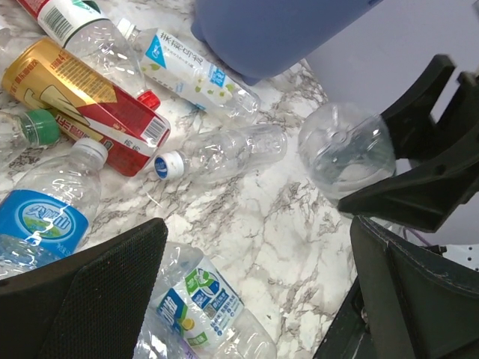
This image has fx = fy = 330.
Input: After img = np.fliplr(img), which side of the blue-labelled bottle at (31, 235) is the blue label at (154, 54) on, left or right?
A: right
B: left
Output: B
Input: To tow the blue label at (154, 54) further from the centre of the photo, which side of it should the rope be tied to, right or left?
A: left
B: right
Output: A
